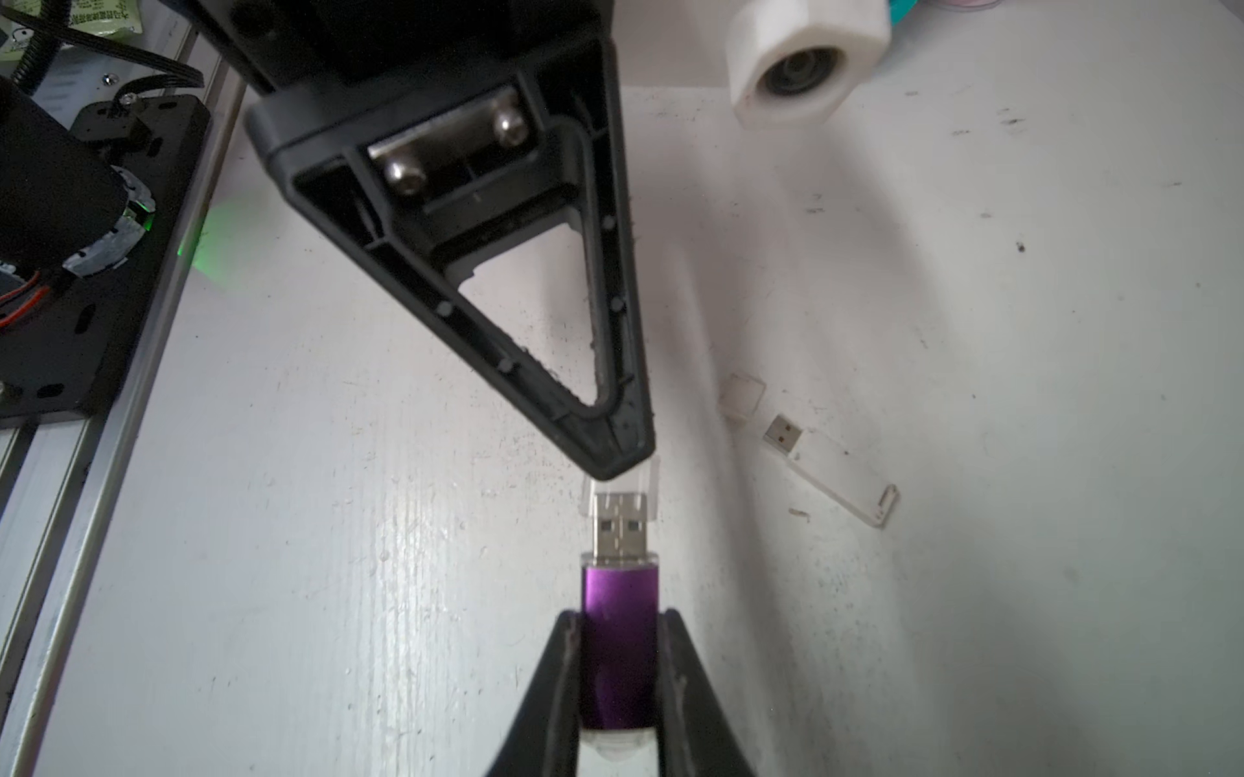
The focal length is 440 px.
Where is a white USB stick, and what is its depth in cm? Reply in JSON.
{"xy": [823, 462], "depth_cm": 18.3}
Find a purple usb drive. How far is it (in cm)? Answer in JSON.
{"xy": [619, 564], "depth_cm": 9.3}
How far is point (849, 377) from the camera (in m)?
0.206
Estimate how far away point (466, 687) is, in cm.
15.9
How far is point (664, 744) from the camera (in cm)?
7.9
